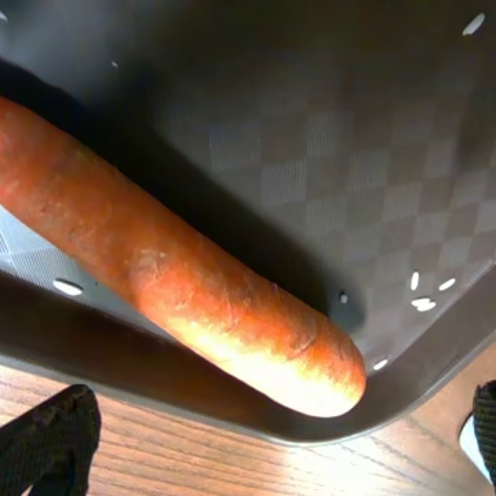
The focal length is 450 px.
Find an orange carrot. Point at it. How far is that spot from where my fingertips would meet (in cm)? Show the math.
Where the fingertips would meet: at (282, 407), depth: about 9.5 cm
Orange carrot: at (132, 248), depth: about 9.4 cm
Forward = object depth - fingertip depth = 9.4 - 9.5 = -0.1 cm
Right of the fingertips: about -3.2 cm
Down from the fingertips: about -3.4 cm
Straight-line distance = sqrt(forward^2 + right^2 + down^2) = sqrt((-0.1)^2 + (-3.2)^2 + (-3.4)^2) = 4.7 cm
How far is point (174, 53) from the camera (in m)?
0.10
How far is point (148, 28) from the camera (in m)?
0.09
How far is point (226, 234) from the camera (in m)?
0.12
